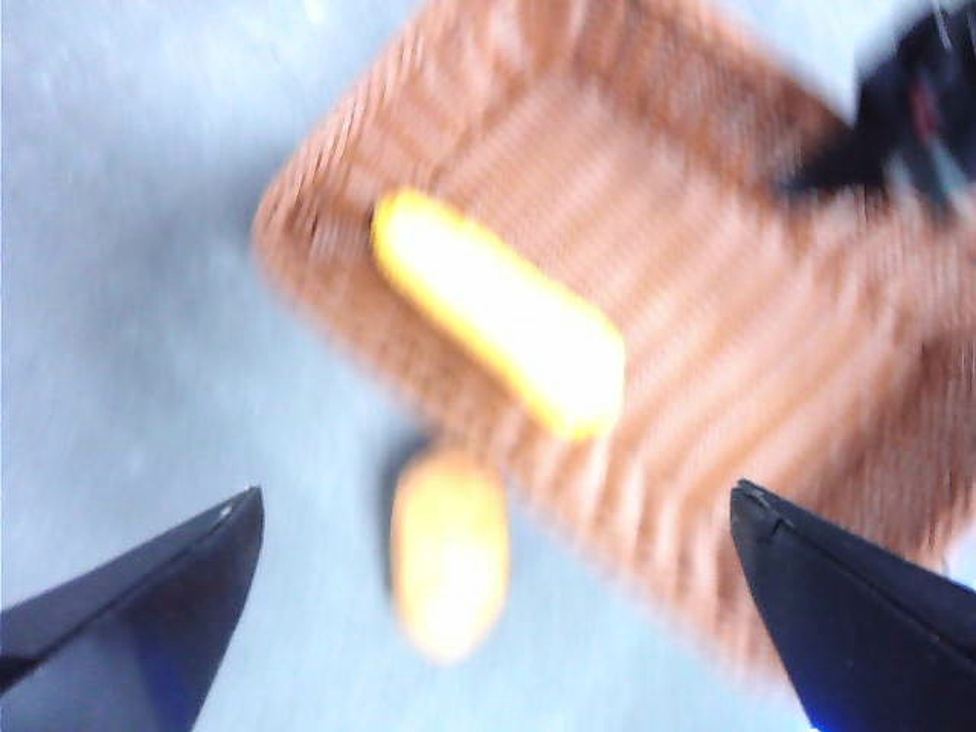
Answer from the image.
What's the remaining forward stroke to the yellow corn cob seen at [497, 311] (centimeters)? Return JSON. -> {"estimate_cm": 18.5}
